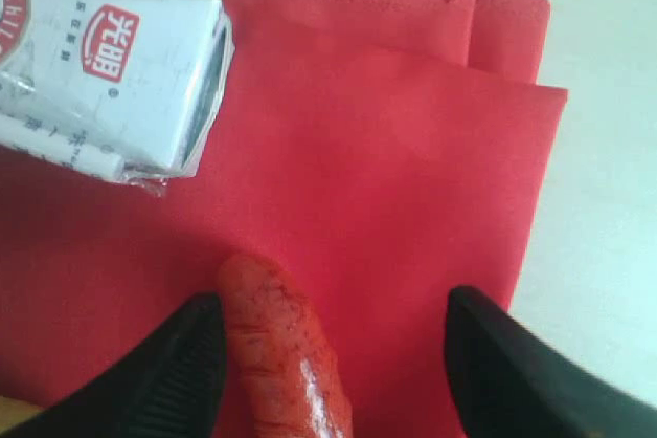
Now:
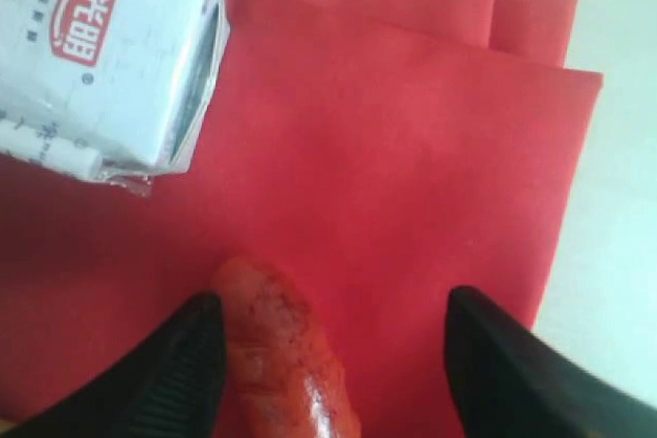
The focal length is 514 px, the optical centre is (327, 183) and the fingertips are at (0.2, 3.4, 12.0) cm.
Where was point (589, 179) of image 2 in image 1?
[557, 183]
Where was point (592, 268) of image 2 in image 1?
[561, 265]
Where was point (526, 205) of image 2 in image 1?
[500, 207]
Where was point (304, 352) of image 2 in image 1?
[300, 338]
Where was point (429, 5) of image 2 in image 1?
[413, 28]
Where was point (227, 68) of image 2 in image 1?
[232, 83]
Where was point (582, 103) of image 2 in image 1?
[549, 115]
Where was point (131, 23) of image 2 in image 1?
[151, 45]
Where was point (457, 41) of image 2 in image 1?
[439, 60]
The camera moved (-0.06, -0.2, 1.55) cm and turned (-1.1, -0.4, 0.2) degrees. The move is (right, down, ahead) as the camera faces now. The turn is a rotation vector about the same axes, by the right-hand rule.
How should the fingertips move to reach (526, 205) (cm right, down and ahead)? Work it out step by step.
Match in image 1: (500, 207)
Lens distortion: small
With the camera's turn undone = (500, 207) rotated by (1.1, 0.4, -0.2) degrees = (504, 197)
Shift in x = 504 - 526 = -22 px
Pixels from centre = 504 - 327 = 177 px
Depth = (focal length * move right - pixels from centre * move ahead) / shift = (514 * (-0.06) - 177 * 1.55) / (-22) = (-30.84 - 274.35) / (-22) = -305.19 / (-22) = 13.9 cm
Right of the camera = (x - centre x) * depth / focal length = (526 - 327) * 13.9 / 514 = 5.4 cm
Down from the camera = (y - centre y) * depth / focal length = (205 - 183) * 13.9 / 514 = 0.6 cm
From the fingertips = (right, down, depth) - fingertips = (5.4, 0.6, 13.9) - (0.2, 3.4, 12.0) = (5.2, -2.8, 1.9) cm
Between the fingers? no
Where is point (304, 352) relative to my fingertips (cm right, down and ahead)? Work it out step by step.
Match in image 1: (300, 338)
Lens distortion: small
With the camera's turn undone = (300, 338) rotated by (1.1, 0.4, -0.2) degrees = (304, 327)
Shift in y = 327 - 352 = -25 px
Pixels from centre = 327 - 183 = 144 px
Depth = (focal length * move down - pixels from centre * move ahead) / shift = (514 * (-0.2) - 144 * 1.55) / (-25) = (-102.8 - 223.2) / (-25) = -326 / (-25) = 13.0 cm
Right of the camera = (x - centre x) * depth / focal length = (304 - 327) * 13.0 / 514 = -0.6 cm
Down from the camera = (y - centre y) * depth / focal length = (352 - 183) * 13.0 / 514 = 4.3 cm
From the fingertips = (right, down, depth) - fingertips = (-0.6, 4.3, 13.0) - (0.2, 3.4, 12.0) = (-0.8, 0.9, 1.0) cm
Between the fingers? maybe
